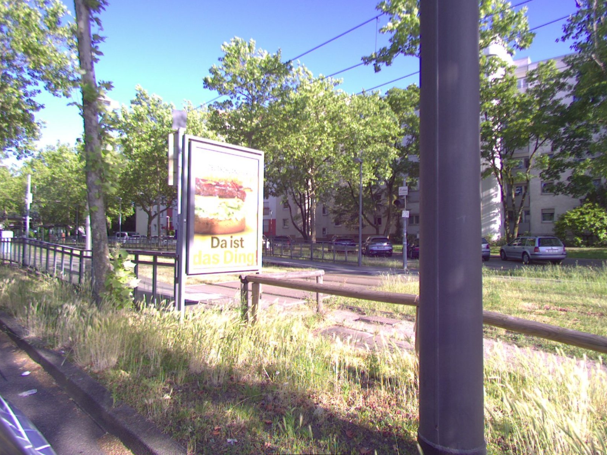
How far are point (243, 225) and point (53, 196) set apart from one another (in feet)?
180

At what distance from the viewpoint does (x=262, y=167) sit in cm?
638

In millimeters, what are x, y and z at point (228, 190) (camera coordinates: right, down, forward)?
(-1154, -555, 5895)

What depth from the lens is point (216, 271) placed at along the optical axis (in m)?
5.66

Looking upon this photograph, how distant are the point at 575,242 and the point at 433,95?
37462 millimetres

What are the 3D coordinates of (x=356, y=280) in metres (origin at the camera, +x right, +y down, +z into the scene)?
(1.66, 1.61, 11.73)

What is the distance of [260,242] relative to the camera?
628 centimetres

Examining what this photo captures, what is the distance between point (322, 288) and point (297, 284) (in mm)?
1099

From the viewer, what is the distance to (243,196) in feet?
20.1

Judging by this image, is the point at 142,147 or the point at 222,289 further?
the point at 142,147

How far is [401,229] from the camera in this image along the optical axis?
4494cm

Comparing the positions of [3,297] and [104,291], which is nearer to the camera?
[3,297]

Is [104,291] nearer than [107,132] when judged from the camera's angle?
No

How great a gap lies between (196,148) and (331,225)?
4816 centimetres

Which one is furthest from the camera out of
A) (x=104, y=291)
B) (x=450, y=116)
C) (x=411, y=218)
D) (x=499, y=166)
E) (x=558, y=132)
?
(x=411, y=218)

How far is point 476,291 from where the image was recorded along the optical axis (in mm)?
8906

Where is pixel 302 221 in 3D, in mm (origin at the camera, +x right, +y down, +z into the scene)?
(-109, -801, 51252)

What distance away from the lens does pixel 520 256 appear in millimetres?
20320

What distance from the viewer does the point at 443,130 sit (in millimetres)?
1958

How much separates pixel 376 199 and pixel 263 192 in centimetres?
4157

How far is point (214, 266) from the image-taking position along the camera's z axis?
5673 mm

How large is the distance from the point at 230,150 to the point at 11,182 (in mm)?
75491

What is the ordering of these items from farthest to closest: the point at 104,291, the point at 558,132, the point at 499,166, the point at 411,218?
the point at 411,218 → the point at 499,166 → the point at 558,132 → the point at 104,291
